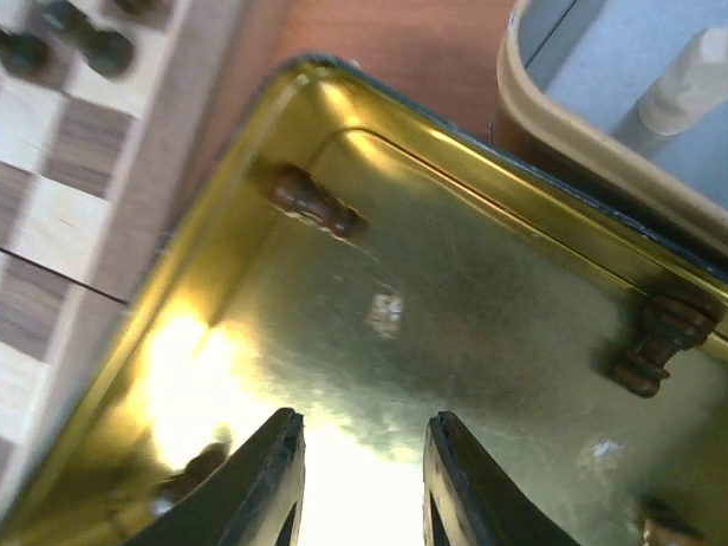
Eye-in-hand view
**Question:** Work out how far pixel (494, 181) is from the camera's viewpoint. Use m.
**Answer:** 0.131

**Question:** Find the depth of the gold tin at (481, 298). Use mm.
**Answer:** 146

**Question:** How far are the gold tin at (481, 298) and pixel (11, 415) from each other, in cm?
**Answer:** 16.2

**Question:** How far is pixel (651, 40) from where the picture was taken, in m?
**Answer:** 0.144

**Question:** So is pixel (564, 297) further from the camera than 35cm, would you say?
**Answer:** No.

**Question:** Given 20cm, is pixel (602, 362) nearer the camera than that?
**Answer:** Yes.

